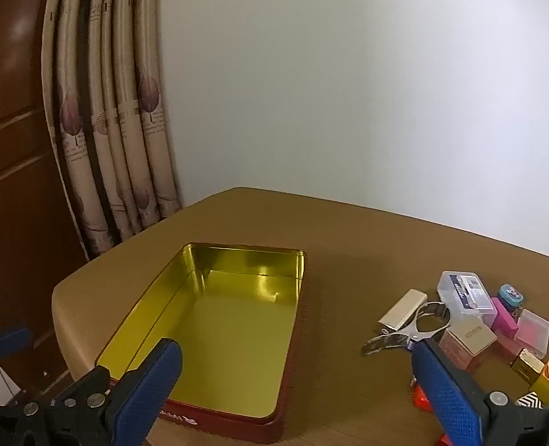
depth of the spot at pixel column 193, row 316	32.2 cm
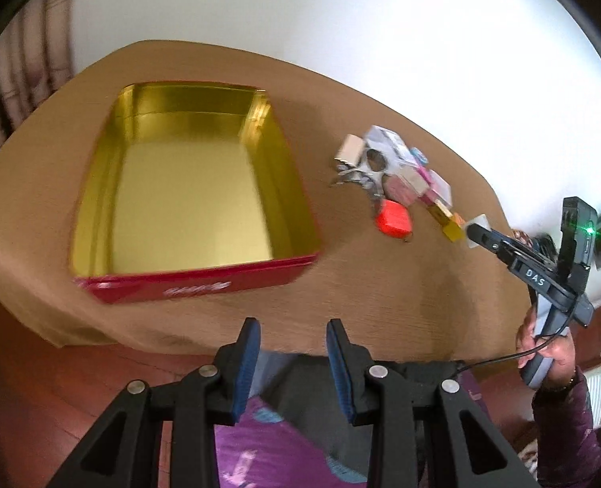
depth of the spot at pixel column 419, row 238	32.1 cm
